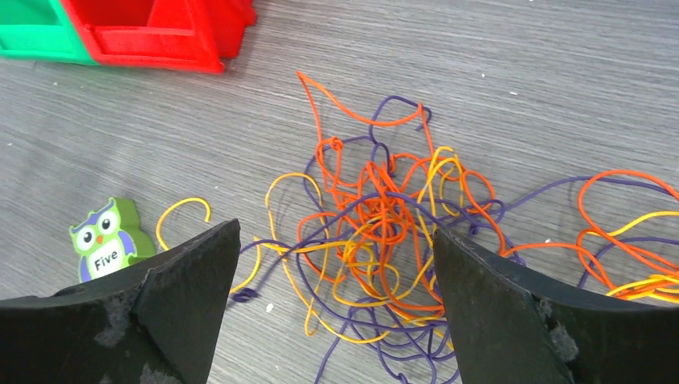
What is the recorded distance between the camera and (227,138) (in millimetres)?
263

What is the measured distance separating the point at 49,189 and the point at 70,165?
3.0cm

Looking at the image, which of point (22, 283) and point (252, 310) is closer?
point (252, 310)

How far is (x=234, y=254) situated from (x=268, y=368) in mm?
118

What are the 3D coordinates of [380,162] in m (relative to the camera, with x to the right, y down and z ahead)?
(0.026, -0.020, 0.227)

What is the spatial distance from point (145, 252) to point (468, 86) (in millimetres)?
254

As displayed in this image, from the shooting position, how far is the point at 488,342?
0.09m

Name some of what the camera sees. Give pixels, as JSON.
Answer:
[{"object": "cables", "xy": [377, 233]}]

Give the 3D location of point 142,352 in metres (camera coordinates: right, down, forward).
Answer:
(-0.045, 0.036, 0.077)

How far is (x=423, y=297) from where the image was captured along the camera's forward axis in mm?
204

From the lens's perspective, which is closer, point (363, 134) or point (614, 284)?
point (614, 284)

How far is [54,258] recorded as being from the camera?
28.9cm

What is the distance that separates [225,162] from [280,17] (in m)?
0.12

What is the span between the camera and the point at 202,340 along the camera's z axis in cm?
11.0

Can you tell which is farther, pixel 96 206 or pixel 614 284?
pixel 96 206

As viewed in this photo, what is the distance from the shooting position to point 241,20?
26.6cm

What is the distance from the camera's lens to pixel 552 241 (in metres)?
0.19

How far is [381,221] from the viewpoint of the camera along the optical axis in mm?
207
